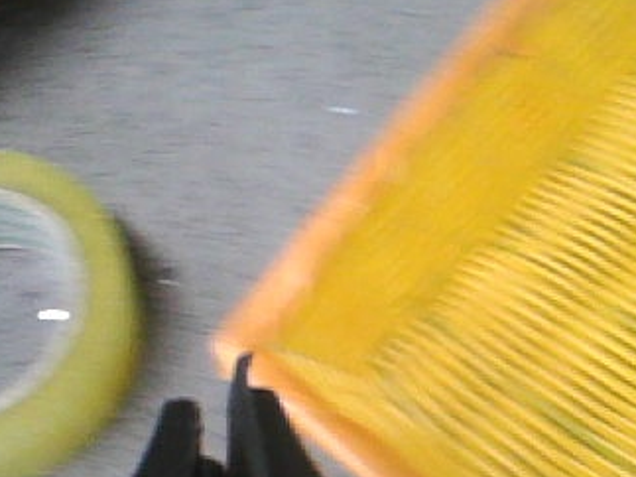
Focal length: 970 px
### Is the point at [87, 166] in excess of 90 cm from the lens? Answer yes or no.
No

### Is the point at [373, 357] in excess of 16 cm from the lens? Answer yes or no.
Yes

### Is the point at [518, 245] in excess of 52 cm from the lens? Answer yes or no.
No

### Is the point at [296, 148] in excess of 80 cm from the lens? Answer yes or no.
No

### Is the point at [570, 235] in excess of 90 cm from the lens? Answer yes or no.
No

### Is the point at [209, 229] in excess of 50 cm from the lens? Answer yes or no.
No

### Does the point at [510, 407] fall at a range of less than 20 cm from the camera? Answer yes or no.
No

### Based on this photo, what's the distance between the point at [570, 235] and the point at [518, 245] (cm)? No need to be exact. Tell me briefly.
Around 2 cm, point to point.

